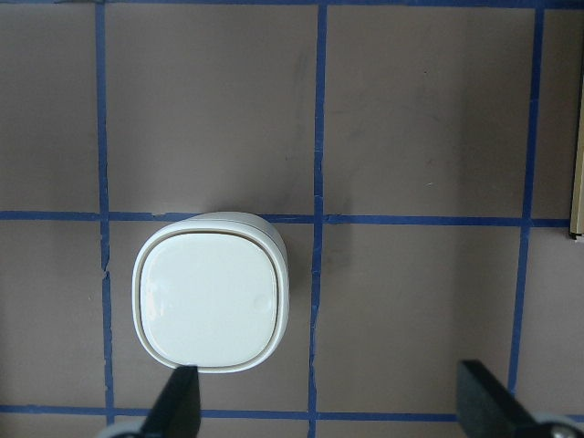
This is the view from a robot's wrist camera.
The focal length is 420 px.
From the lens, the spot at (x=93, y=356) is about 499 mm away.
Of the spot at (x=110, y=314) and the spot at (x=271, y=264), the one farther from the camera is the spot at (x=110, y=314).
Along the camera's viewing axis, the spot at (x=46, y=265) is 485 mm out.
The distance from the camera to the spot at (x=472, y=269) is 479 mm.
